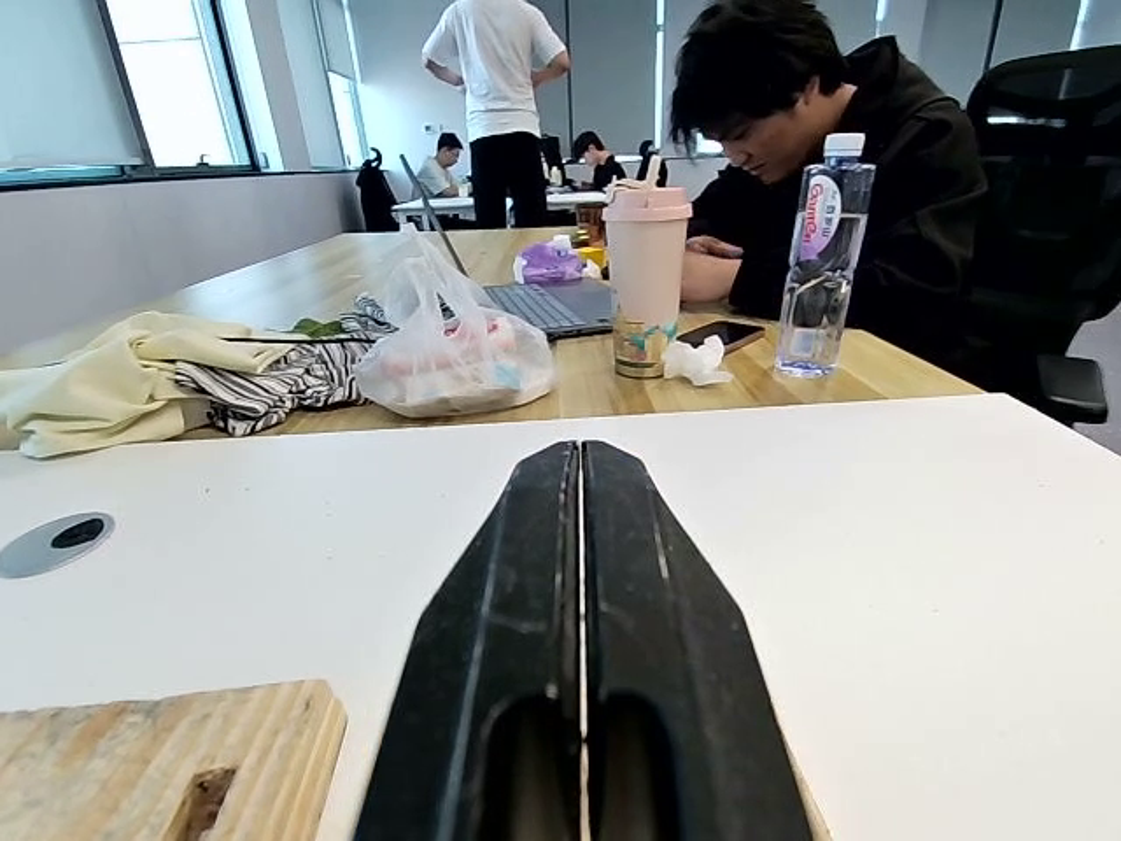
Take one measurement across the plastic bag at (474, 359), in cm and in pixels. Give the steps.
Physical size ≈ 16.1 cm
Edges: (386, 313), (541, 395)
Apparent size = sqrt((541 - 386)^2 + (395 - 313)^2) = 175 px
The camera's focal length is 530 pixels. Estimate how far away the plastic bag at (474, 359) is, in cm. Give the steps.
Depth = focal length * physical size / apparent size = 530 * 16.1 / 175 = 48.8 cm
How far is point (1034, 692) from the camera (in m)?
0.209
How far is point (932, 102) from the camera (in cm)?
70.8
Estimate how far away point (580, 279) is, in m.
1.052
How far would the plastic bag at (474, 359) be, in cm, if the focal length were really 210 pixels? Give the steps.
Depth = focal length * physical size / apparent size = 210 * 16.1 / 175 = 19.3 cm
